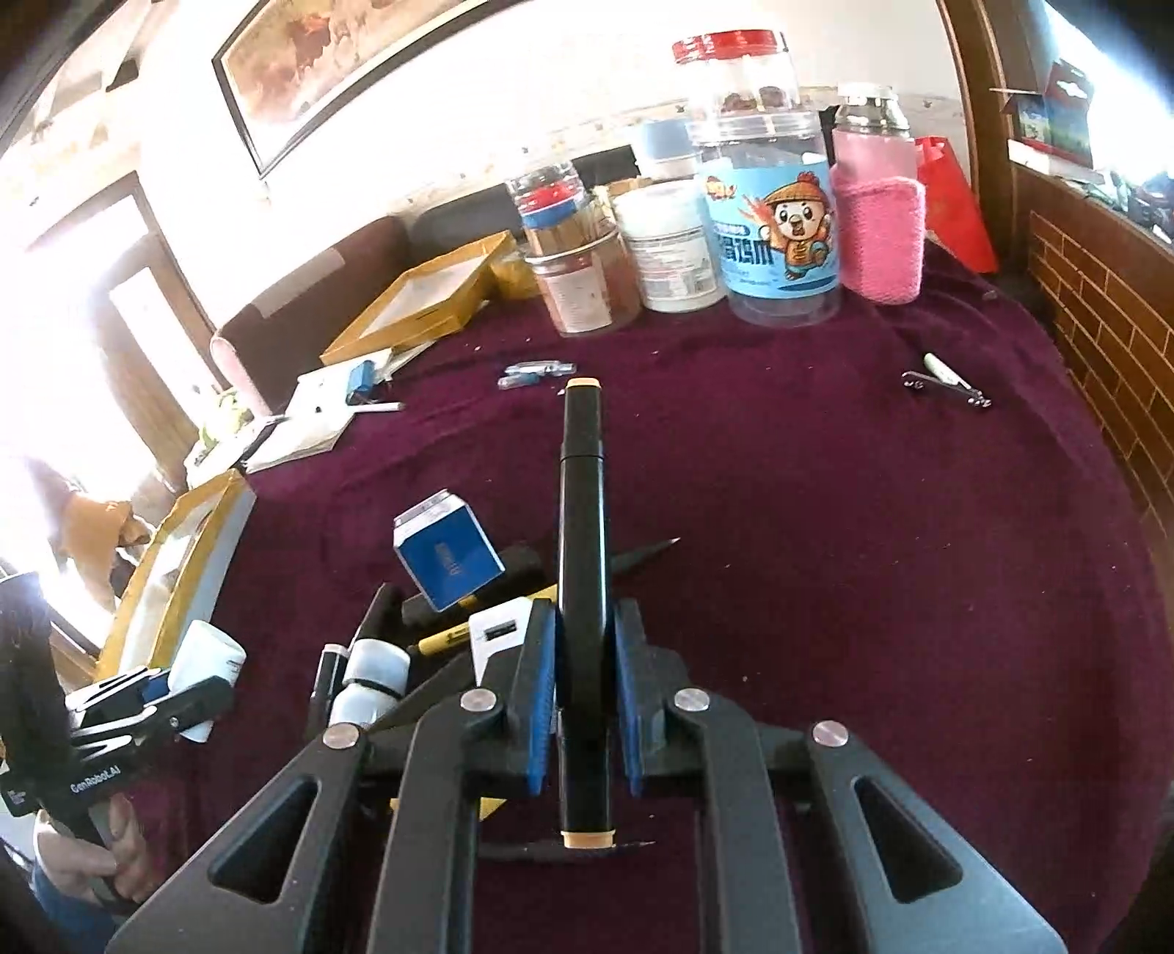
The long black marker near (582, 558) and the pink-sleeved bottle near (877, 221) differ in depth, and the closer of them is the long black marker.
A grasp on the long black marker near (582, 558) requires a jaw opening of about 0.5 in.
